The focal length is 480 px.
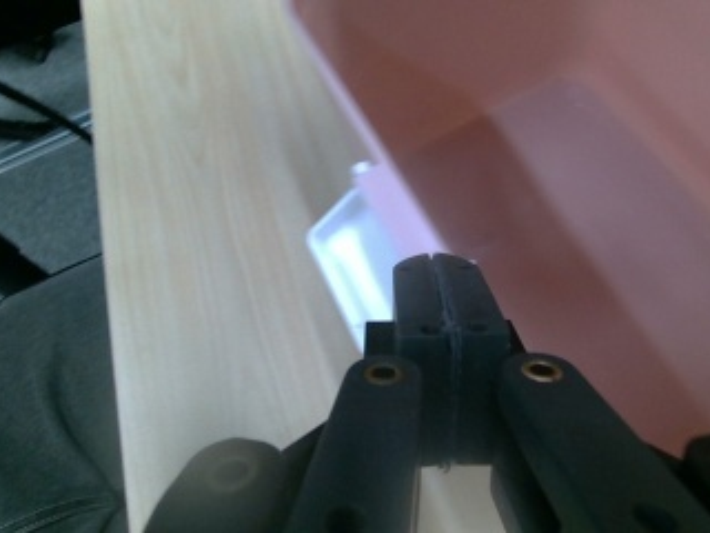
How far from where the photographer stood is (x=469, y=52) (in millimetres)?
245

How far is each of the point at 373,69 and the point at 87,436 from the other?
0.305m

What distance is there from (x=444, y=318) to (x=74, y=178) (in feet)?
4.071

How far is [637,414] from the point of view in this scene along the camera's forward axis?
0.669 ft

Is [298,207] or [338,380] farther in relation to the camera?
[298,207]

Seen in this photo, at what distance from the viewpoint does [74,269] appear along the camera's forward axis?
400mm

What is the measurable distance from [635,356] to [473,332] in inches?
6.94

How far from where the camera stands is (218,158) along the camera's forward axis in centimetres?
31.3

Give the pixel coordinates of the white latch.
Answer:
[349,238]

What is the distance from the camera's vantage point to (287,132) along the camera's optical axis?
310 millimetres

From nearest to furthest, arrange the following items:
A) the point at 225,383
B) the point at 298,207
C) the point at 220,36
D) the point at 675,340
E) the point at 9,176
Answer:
the point at 675,340 < the point at 225,383 < the point at 298,207 < the point at 220,36 < the point at 9,176

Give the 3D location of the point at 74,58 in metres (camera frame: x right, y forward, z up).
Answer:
(-0.725, 1.299, 0.539)

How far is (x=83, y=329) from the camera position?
1.171 ft

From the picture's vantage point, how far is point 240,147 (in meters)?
0.312

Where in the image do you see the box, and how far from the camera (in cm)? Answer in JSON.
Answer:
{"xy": [629, 223], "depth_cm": 23.6}

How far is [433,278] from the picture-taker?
10.0cm

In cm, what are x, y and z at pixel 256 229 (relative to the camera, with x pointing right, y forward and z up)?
(-5.7, 28.6, 2.1)

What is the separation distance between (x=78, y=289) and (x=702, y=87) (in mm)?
419

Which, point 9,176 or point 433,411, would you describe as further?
point 9,176
